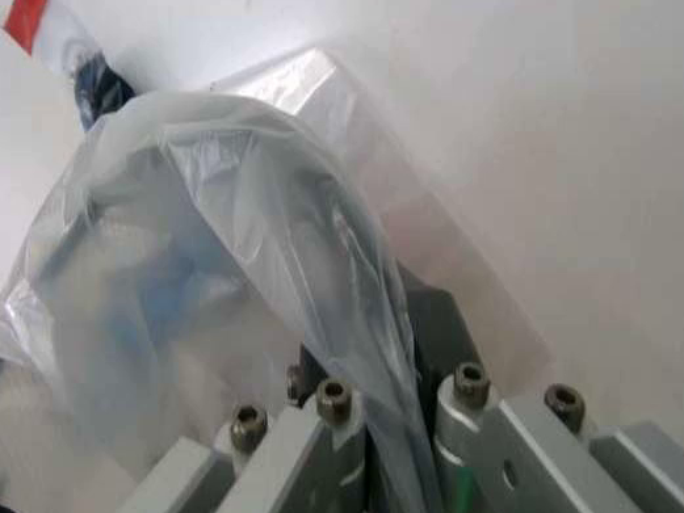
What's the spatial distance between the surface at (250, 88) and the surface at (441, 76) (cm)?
Around 14.7 centimeters.

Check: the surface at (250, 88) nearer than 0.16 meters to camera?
No.

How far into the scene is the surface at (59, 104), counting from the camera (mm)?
Around 362 millimeters.

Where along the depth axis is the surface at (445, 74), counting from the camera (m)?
Around 0.333 meters.

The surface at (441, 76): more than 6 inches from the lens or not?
Yes.

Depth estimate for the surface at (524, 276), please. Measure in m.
Around 0.372 meters.

